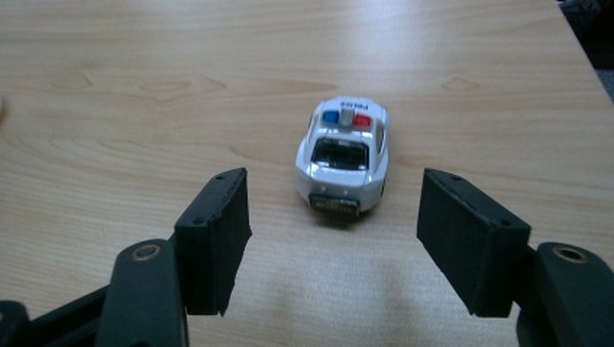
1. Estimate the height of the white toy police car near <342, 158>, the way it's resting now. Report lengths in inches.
Approx. 1.6 inches
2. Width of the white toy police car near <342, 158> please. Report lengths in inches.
Approx. 1.6 inches
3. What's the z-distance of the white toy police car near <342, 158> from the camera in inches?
Approx. 5.2 inches
